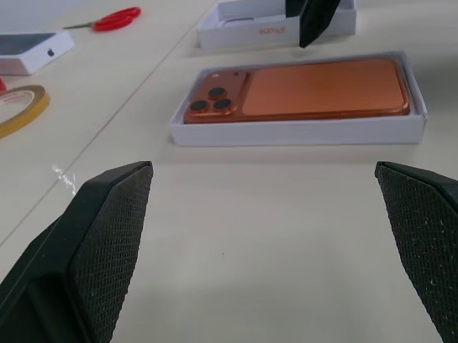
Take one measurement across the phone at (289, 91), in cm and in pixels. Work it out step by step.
True span ≈ 15.4 cm
Opposite edges: (192, 98), (404, 85)
Span in the image = √((404 - 192)² + (98 - 85)²) = 212 px
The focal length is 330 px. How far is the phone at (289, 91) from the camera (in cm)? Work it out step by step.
Distance from the camera = focal length × true span / span in the image = 330 × 15.4 / 212 = 24.0 cm
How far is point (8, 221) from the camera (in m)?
0.231
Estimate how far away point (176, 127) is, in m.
0.247
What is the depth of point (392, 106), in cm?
20.5
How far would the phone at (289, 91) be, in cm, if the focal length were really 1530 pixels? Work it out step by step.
Distance from the camera = focal length × true span / span in the image = 1530 × 15.4 / 212 = 111.1 cm
